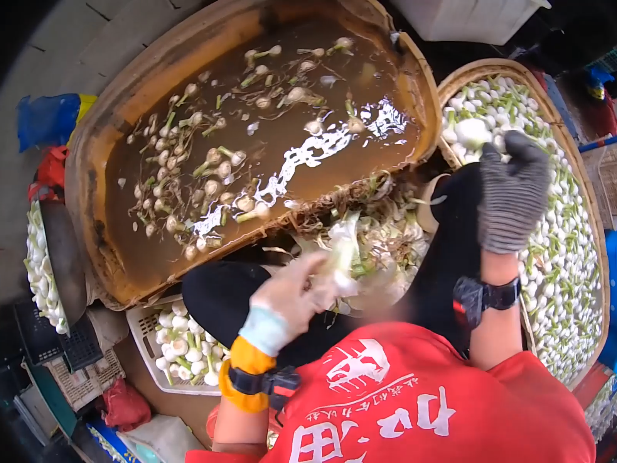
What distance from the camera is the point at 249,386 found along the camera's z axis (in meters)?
0.249

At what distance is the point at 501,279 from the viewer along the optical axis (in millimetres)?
190

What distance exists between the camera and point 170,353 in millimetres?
618

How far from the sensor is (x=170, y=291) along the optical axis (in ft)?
1.976

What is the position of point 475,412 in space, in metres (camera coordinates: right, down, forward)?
(0.157, 0.172, 0.133)

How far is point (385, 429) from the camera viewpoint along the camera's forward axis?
15.4 cm

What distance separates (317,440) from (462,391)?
0.514 ft

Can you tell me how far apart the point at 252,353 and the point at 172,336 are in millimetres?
561

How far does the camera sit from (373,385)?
226 mm

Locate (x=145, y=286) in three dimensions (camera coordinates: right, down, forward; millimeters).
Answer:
(-572, 177, 667)

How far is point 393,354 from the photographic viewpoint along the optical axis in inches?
10.41

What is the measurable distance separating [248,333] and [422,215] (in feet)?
1.787

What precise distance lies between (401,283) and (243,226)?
1.431ft

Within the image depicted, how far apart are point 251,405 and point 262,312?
0.440ft

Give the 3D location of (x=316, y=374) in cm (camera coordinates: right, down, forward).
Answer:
(0.7, 19.1, 27.7)

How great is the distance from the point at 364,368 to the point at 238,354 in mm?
161

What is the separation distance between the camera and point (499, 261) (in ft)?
0.620

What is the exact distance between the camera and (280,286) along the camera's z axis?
0.294 metres
